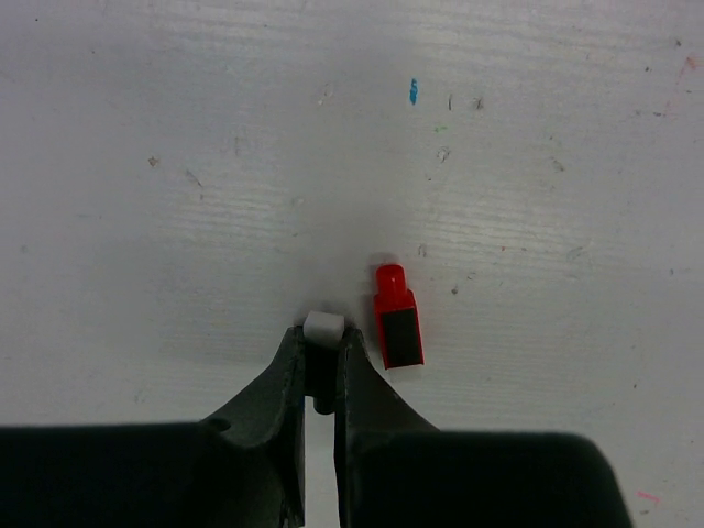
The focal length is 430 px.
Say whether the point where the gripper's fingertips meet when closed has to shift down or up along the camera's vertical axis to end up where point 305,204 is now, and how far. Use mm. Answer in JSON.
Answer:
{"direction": "up", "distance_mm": 44}

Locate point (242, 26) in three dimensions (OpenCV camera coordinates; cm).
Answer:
(-3.0, -6.3, 11.1)

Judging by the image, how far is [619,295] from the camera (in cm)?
14.2

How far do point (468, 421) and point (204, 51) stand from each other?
0.502ft

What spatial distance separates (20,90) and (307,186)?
0.083m

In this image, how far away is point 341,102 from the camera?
4.66 inches

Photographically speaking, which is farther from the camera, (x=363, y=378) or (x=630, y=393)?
(x=630, y=393)

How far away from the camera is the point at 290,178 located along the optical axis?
12.7 cm

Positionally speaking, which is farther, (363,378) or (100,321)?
(100,321)

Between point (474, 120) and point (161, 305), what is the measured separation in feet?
0.382

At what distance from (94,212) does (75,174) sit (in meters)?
0.012

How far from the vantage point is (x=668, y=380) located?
15.6cm

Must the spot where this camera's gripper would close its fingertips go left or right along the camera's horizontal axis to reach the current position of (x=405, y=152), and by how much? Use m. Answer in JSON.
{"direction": "right", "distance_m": 0.022}

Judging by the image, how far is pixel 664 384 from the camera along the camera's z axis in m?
0.157

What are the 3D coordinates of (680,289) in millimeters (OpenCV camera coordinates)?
(107, 7, 141)

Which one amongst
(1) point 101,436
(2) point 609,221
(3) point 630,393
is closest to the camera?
(1) point 101,436

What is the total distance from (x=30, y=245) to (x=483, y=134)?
0.146 meters

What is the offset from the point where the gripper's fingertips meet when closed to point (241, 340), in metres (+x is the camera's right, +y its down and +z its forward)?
(-0.033, 0.001, 0.003)

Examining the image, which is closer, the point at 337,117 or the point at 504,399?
the point at 337,117

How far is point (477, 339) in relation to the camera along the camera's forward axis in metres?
0.150

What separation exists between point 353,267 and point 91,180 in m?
0.084

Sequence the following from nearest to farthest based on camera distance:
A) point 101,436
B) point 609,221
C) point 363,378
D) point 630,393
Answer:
point 101,436, point 363,378, point 609,221, point 630,393

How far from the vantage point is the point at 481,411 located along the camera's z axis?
6.42 inches

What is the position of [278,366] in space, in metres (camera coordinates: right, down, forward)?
(-0.021, 0.026, 0.110)

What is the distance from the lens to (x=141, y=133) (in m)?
0.122

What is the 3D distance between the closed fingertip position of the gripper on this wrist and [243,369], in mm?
37

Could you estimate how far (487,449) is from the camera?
34mm
